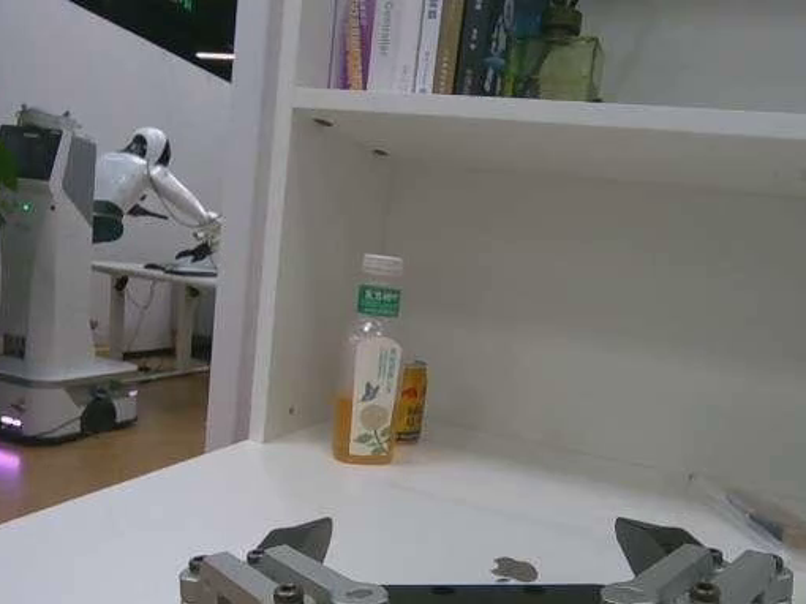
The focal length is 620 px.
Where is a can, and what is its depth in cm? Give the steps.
Position in the image: (414, 426)
Edge pixels: (405, 442), (416, 361)
Size in pixels = √((416 - 405)² + (442 - 361)²) = 82 px
True size ≈ 9.3 cm
Depth = focal length × true size / size in pixels = 620 × 9.3 / 82 = 70.3 cm
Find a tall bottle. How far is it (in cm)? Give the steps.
Position in the image: (372, 359)
Edge pixels: (361, 464), (380, 254)
Size in pixels = √((380 - 361)² + (464 - 254)²) = 211 px
True size ≈ 20.3 cm
Depth = focal length × true size / size in pixels = 620 × 20.3 / 211 = 59.6 cm
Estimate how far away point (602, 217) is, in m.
0.727
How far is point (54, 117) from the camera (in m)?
2.467
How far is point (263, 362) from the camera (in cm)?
62.0
